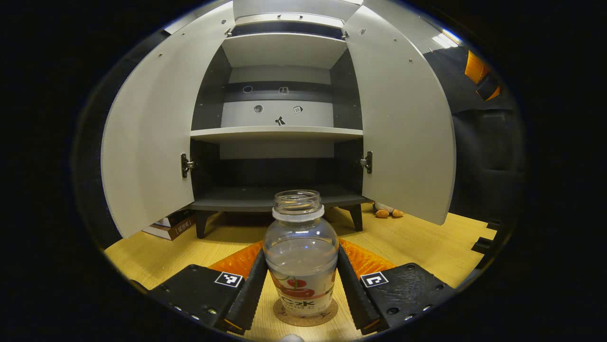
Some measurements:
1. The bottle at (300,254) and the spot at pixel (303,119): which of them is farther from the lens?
the spot at pixel (303,119)
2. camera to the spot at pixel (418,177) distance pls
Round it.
21 centimeters
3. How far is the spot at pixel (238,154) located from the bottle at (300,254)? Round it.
54 centimeters
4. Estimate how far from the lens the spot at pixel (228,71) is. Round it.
45 centimeters
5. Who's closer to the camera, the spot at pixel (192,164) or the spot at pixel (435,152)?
the spot at pixel (435,152)
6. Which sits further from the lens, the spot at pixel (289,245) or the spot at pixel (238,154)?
the spot at pixel (238,154)
